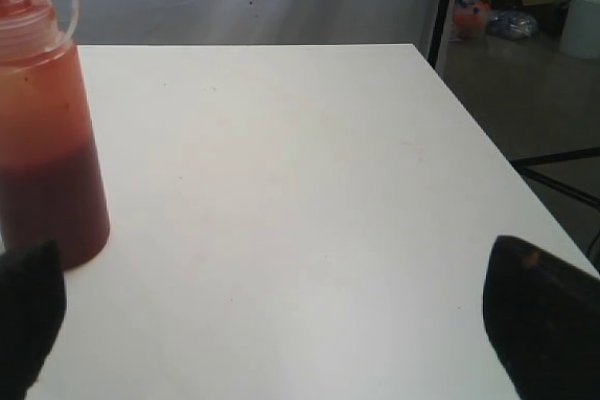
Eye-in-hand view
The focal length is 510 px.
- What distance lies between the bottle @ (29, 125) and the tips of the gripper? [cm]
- My estimate: 22 centimeters.
